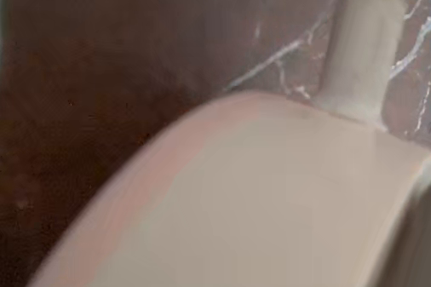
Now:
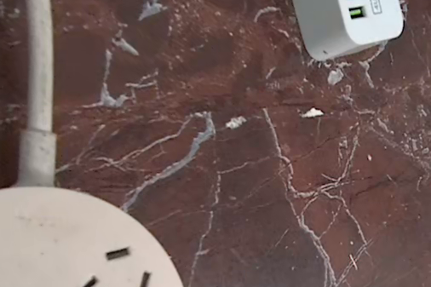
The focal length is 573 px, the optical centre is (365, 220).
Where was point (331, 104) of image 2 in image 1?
out of view
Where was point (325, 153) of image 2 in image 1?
out of view
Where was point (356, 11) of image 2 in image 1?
out of view
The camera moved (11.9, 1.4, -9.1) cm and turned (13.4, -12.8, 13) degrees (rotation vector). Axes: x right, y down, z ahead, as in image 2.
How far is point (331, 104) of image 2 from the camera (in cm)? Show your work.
Match in image 1: out of view, so can't triangulate
Depth by eye ≈ 31.5 cm
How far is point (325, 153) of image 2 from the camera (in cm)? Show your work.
Match in image 1: out of view, so can't triangulate
Depth by eye ≈ 30.9 cm
